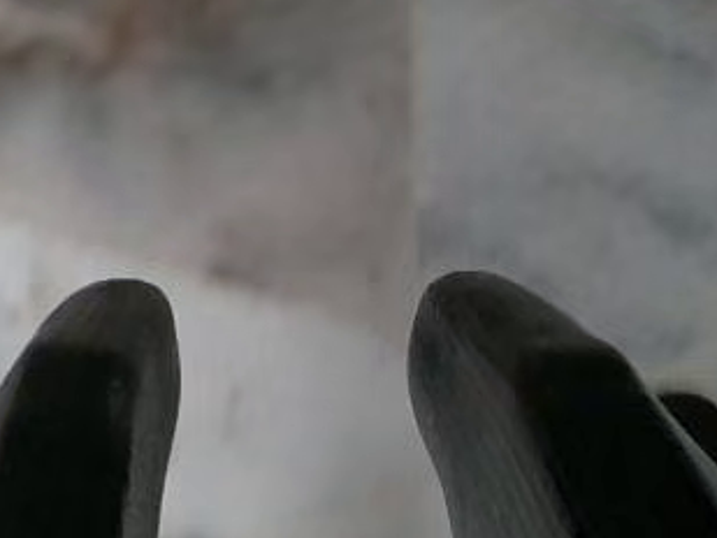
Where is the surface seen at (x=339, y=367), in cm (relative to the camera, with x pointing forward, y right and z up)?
(66.7, -1.4, -6.9)

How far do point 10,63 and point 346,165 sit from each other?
0.262 meters

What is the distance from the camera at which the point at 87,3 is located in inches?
26.95

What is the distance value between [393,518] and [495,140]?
0.276 meters

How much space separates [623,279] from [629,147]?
0.096m

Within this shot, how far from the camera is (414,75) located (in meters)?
0.697

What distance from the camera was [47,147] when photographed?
66.4cm

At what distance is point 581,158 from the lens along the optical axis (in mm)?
705

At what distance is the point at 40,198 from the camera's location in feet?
2.159

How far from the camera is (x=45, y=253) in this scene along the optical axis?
65.3 cm

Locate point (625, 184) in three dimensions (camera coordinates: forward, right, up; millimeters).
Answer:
(707, 188, 61)

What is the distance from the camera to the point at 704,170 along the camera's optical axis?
0.716 meters

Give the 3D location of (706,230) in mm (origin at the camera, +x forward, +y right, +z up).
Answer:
(710, 244, 27)

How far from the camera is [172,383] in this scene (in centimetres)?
10.0

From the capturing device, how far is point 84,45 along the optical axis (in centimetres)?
67.8

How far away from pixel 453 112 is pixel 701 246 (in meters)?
0.199

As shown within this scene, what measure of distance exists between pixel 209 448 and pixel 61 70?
11.64 inches
